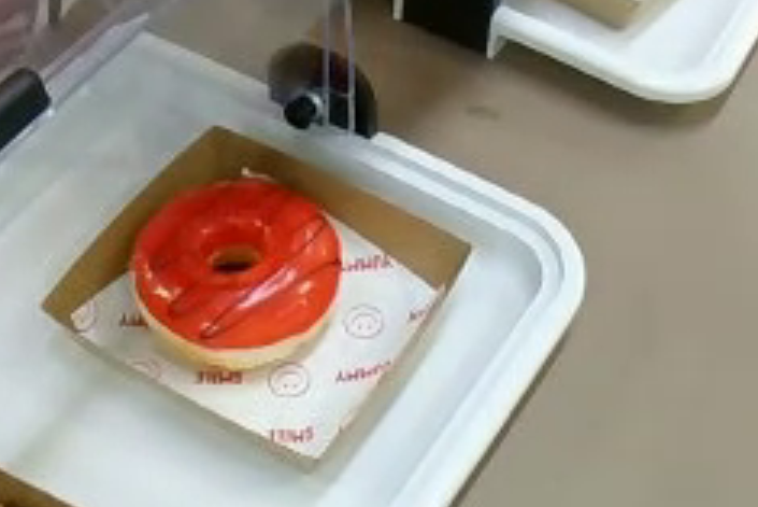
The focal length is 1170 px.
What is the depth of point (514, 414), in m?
0.503
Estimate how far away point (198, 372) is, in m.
0.500
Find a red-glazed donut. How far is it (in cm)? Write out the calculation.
Pixel: (237, 263)
Opposite edges: (133, 274), (340, 274)
Apparent size = 340 - 133 = 207 px
Real size ≈ 8.8 cm
Depth = focal length · real size / apparent size = 1170 · 8.8 / 207 = 49.7 cm
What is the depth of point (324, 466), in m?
0.482
